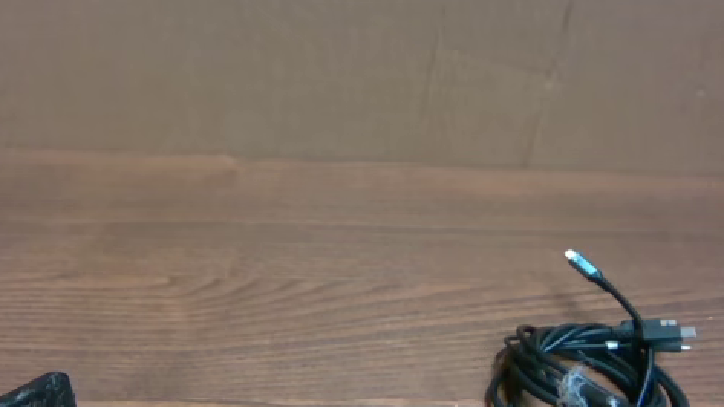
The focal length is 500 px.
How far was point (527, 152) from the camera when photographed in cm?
66.1

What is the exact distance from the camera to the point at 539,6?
0.582 m

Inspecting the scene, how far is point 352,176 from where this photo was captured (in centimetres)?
58.9

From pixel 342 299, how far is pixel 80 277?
0.676 ft

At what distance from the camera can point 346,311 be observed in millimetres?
372

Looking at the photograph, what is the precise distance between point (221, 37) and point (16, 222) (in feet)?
0.935

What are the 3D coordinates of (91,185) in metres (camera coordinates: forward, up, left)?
(0.506, 0.019, 0.287)

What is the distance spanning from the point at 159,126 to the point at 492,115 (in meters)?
0.406

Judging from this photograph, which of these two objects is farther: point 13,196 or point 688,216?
point 688,216

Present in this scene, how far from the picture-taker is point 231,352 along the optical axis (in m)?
0.321

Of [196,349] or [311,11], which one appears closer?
[196,349]

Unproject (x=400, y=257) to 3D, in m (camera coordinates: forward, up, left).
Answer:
(0.444, -0.049, -0.033)

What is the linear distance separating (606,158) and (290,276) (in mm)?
483

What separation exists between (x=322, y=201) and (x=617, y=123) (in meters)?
0.400

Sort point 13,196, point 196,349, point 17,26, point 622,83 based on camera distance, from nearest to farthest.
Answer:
point 196,349, point 13,196, point 17,26, point 622,83

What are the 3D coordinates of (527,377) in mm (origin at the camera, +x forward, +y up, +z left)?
(301, -104, -99)

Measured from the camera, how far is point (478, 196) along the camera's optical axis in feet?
1.885

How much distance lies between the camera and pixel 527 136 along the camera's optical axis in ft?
2.137

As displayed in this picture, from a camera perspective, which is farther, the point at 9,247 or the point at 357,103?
the point at 357,103

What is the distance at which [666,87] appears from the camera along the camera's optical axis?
644 mm

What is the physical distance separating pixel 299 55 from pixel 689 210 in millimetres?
481

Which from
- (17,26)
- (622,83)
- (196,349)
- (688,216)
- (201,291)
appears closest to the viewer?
(196,349)

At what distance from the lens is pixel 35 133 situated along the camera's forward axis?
1.879 ft
